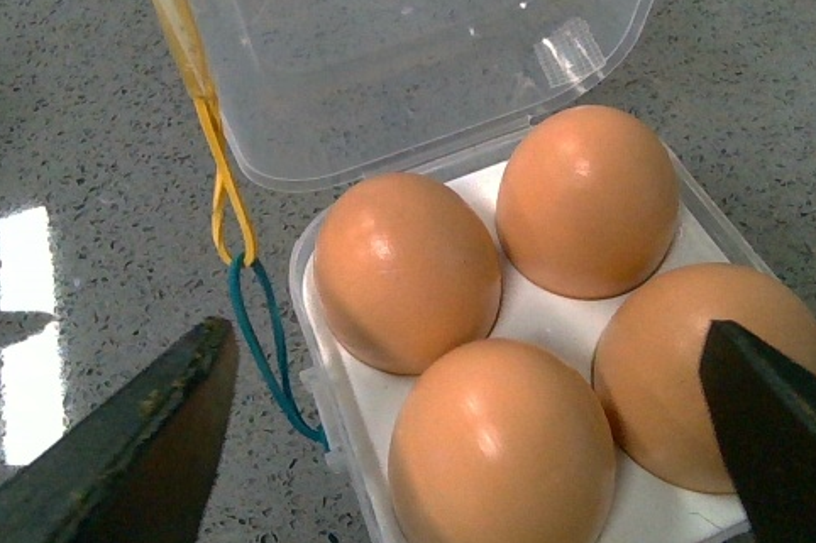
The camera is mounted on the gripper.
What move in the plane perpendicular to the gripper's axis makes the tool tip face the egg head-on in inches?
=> right 0.3, down 0.9
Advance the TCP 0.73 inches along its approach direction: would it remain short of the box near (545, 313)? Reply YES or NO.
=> YES.
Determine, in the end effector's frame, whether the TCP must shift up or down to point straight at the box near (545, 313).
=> down
